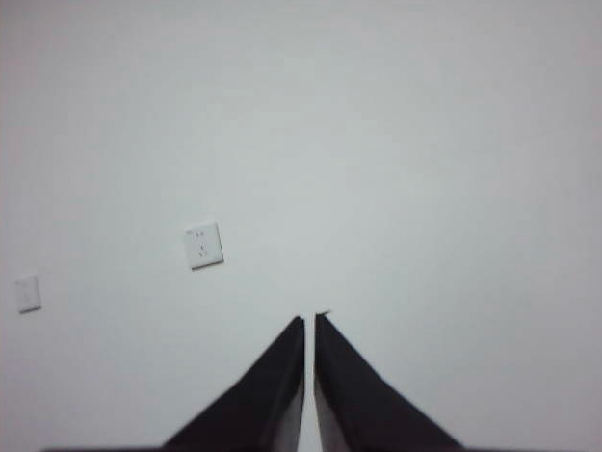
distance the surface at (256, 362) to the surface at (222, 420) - 2.5 cm
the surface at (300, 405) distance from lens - 9.9 cm
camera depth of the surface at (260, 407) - 7.3 cm
